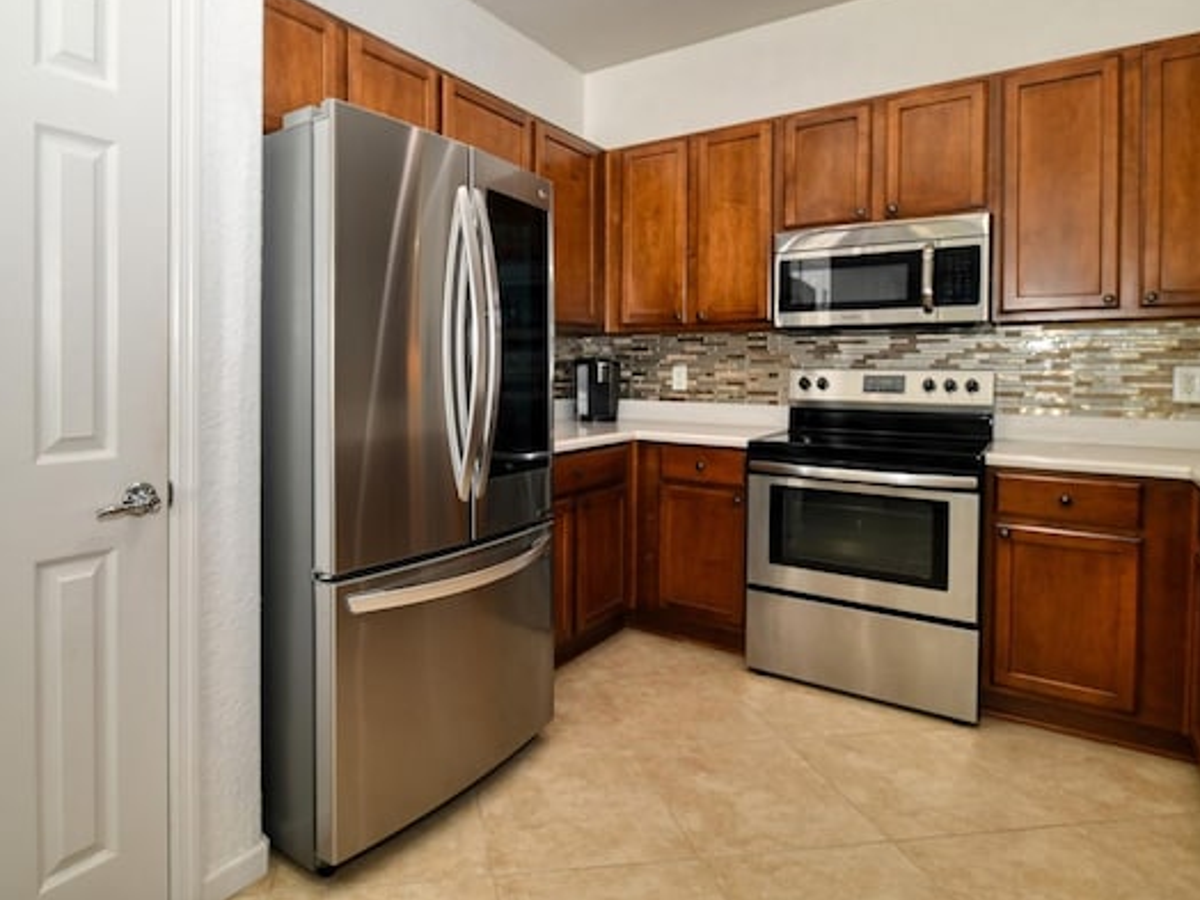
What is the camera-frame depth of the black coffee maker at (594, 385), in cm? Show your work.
Edges: (597, 356), (597, 422)
Physical span parallel to the image plane ≈ 33.0 cm
Span in the image = 422 − 356 = 66 px
Focal length ≈ 740 px
Distance from the camera = focal length × physical span ÷ span in the image = 740 × 33.0 ÷ 66 = 370.0 cm
